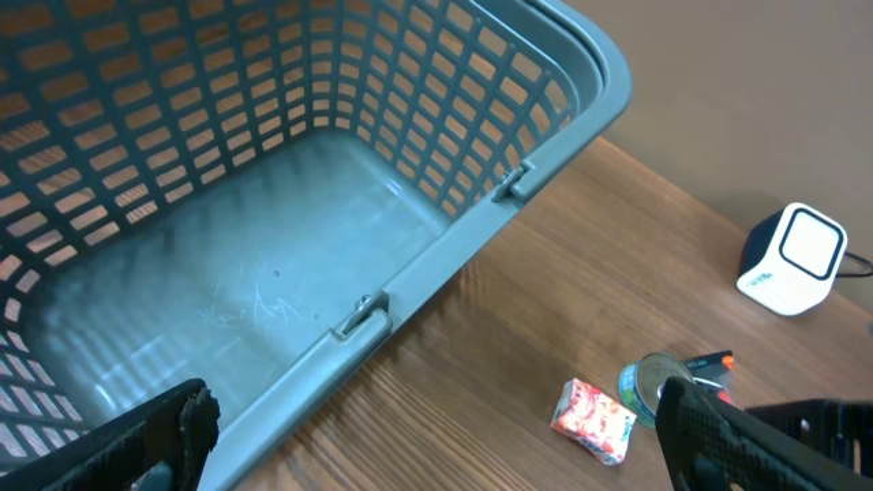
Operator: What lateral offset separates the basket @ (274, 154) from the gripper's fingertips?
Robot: 17.8 centimetres to the left
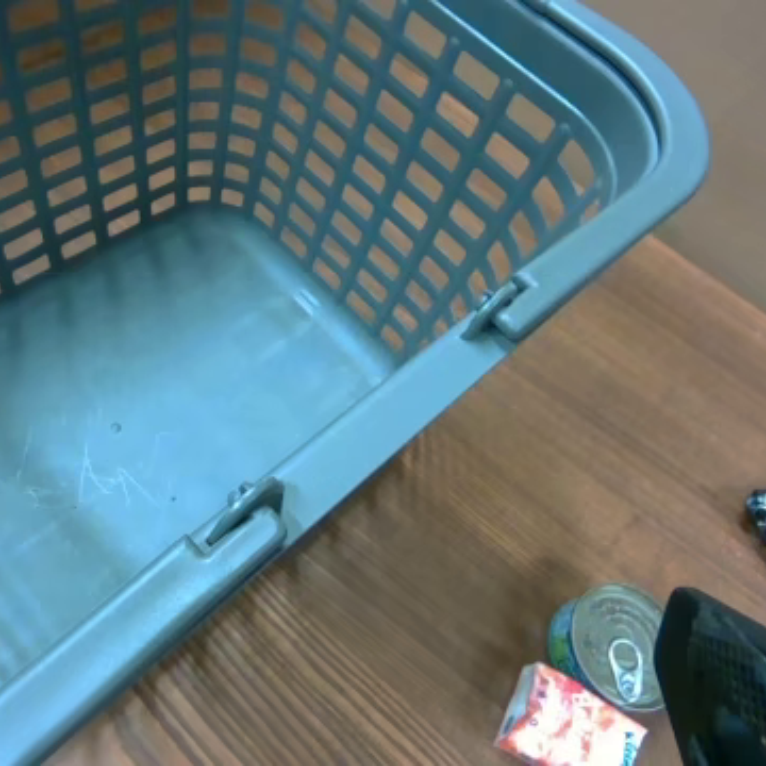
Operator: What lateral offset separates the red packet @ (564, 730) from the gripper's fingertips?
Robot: 14.3 centimetres to the right
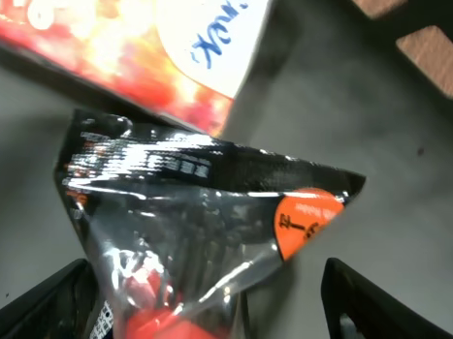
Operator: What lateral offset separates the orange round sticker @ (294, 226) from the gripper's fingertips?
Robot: 2.3 centimetres to the right
